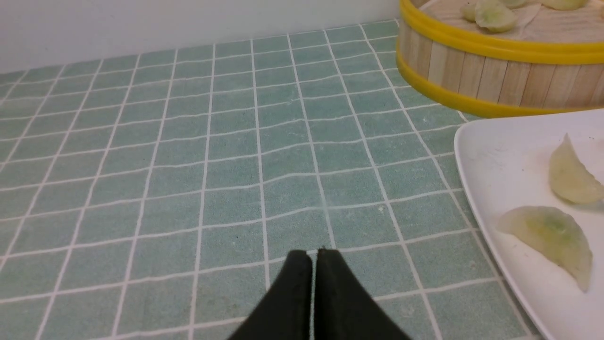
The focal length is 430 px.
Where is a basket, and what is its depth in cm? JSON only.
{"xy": [496, 77], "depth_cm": 35.9}
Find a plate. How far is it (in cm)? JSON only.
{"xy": [506, 147], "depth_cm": 33.9}
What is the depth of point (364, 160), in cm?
35.8
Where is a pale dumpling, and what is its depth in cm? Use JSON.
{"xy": [546, 228], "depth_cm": 26.3}
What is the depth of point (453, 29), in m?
0.36
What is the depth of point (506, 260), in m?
0.27
